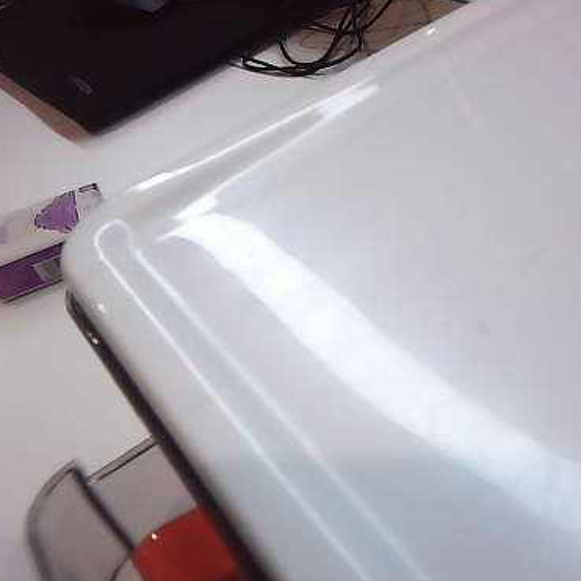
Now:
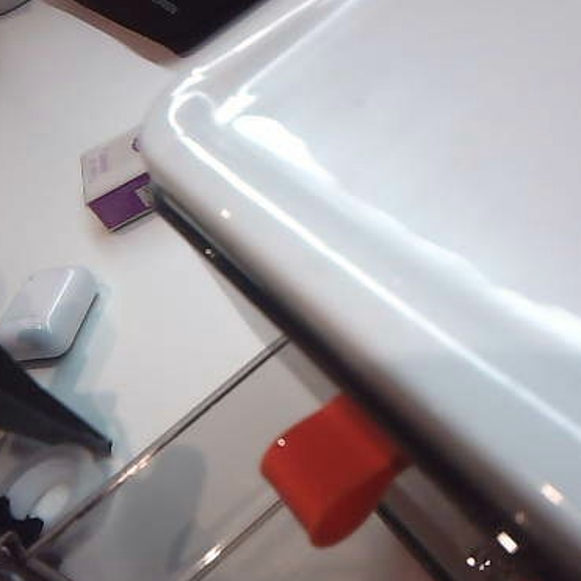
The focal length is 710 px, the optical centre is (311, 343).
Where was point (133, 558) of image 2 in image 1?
out of view
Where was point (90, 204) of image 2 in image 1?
out of view
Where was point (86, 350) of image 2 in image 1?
out of view
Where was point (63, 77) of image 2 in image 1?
out of view
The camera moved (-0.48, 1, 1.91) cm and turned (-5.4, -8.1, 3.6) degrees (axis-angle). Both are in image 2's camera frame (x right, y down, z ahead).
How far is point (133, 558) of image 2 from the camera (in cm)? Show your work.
In image 1: out of view, so can't triangulate
Estimated depth ≈ 26.6 cm
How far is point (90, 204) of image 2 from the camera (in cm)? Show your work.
In image 1: out of view, so can't triangulate
Estimated depth ≈ 39.6 cm
